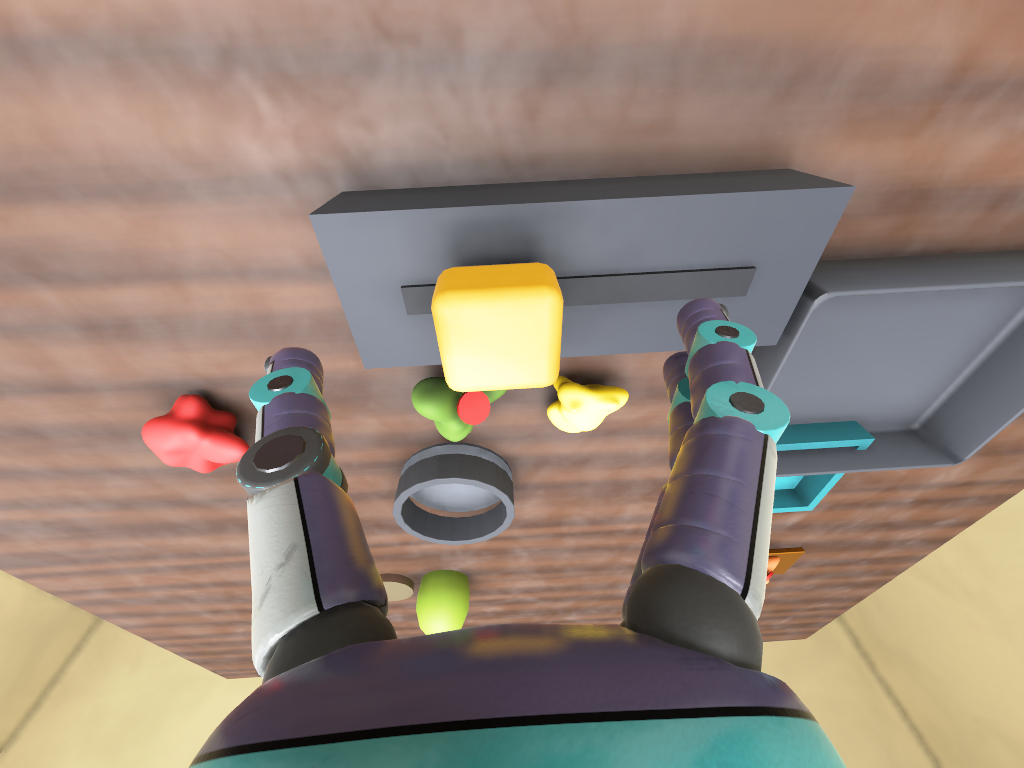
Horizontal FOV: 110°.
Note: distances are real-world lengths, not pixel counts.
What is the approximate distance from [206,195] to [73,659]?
3729 mm

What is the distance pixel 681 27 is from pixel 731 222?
0.093 m

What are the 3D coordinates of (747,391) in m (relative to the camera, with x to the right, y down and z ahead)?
(0.048, 0.002, 0.073)

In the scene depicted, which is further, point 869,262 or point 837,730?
point 837,730

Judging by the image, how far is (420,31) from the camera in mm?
168

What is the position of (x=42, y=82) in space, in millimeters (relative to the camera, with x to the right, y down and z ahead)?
(-224, -144, 173)

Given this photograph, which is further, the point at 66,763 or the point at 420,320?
the point at 66,763

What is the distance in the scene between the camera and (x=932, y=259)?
23.8 centimetres

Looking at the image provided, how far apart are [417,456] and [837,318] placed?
0.366 metres

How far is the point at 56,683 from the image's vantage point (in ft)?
7.054

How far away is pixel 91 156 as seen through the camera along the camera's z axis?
19.2 centimetres

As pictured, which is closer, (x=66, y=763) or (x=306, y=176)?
(x=306, y=176)

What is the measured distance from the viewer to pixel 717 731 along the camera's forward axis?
1.25 inches

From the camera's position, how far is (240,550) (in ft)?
1.484

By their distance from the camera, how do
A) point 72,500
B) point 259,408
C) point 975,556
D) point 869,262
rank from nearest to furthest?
point 259,408
point 869,262
point 72,500
point 975,556

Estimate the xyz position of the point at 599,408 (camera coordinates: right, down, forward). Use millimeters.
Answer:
(66, 19, 274)

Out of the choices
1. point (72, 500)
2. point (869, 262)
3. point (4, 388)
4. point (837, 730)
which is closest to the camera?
point (869, 262)

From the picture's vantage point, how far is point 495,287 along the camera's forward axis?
14.5 cm

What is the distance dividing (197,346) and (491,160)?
0.250m

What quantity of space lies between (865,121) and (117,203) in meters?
0.421

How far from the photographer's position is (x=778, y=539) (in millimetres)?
502

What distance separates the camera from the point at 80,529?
16.04 inches

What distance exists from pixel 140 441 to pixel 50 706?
11.159 ft
